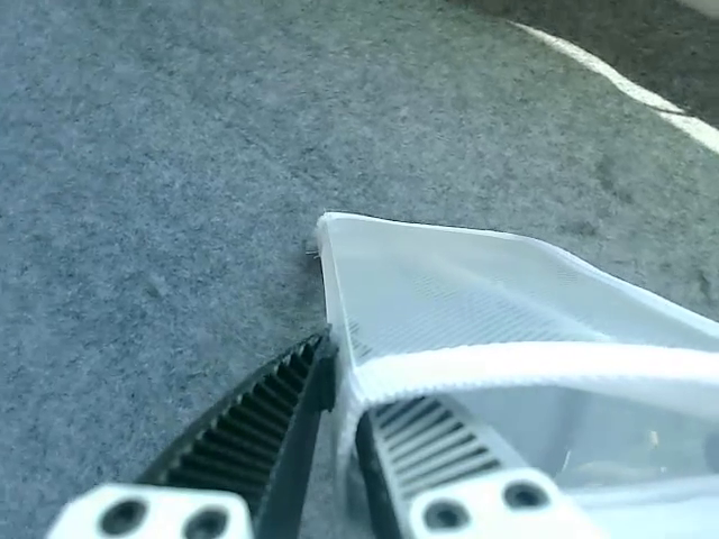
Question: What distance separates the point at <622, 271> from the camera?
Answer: 31.0 centimeters

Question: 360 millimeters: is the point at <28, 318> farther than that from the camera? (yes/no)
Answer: no

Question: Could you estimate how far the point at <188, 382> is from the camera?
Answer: 27.7 centimeters

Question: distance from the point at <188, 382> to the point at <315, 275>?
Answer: 9.2 centimeters

